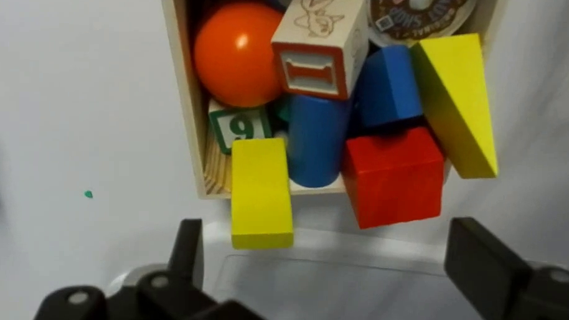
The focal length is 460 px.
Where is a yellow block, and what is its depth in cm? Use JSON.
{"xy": [447, 56], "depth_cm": 18.1}
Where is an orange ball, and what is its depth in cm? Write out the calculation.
Location: (234, 55)
Opposite edges: (237, 106), (238, 2)
Size in the image = √((238 - 237)² + (106 - 2)²) = 104 px
True size ≈ 4.5 cm
Distance from the camera = focal length × true size / size in the image = 460 × 4.5 / 104 = 19.9 cm
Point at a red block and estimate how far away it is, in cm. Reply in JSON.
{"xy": [391, 170], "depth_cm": 20.0}
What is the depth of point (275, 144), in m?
0.24
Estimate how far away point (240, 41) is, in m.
0.19
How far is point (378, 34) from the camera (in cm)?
19.1
